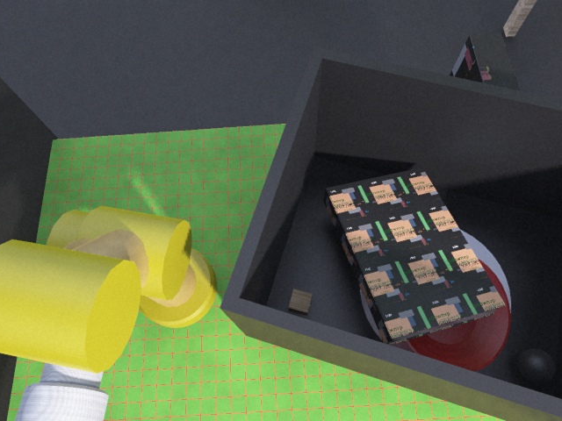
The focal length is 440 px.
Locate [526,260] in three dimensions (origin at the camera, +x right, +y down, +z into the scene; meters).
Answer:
(0.338, 0.070, 0.604)

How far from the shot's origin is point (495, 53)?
523mm

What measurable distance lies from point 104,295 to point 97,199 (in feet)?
1.345

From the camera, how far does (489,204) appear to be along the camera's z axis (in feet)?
2.089

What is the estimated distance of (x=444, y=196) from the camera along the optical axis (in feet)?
2.111

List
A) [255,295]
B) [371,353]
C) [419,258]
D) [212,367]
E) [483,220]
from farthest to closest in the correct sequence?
1. [483,220]
2. [212,367]
3. [419,258]
4. [255,295]
5. [371,353]

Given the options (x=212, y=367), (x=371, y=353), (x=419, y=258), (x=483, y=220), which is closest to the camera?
(x=371, y=353)

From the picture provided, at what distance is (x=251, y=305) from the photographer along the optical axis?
37.6 centimetres

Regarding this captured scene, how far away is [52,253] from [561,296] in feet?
2.000

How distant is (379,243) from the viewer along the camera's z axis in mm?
525

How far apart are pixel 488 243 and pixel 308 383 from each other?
1.038ft

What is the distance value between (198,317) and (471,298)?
33.5 centimetres

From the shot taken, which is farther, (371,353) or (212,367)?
(212,367)

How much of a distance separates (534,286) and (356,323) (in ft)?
0.806

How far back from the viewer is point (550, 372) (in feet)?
1.691

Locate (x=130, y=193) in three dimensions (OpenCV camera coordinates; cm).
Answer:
(-23.1, -2.6, 66.5)

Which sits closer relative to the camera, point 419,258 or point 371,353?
point 371,353

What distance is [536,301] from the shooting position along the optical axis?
0.583 m

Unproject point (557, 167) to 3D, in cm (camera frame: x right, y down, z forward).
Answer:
(33.0, -5.1, 52.4)

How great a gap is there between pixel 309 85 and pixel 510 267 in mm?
381

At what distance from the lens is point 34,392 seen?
373mm

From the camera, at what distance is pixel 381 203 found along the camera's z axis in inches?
21.99

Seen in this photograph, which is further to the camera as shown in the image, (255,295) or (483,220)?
(483,220)
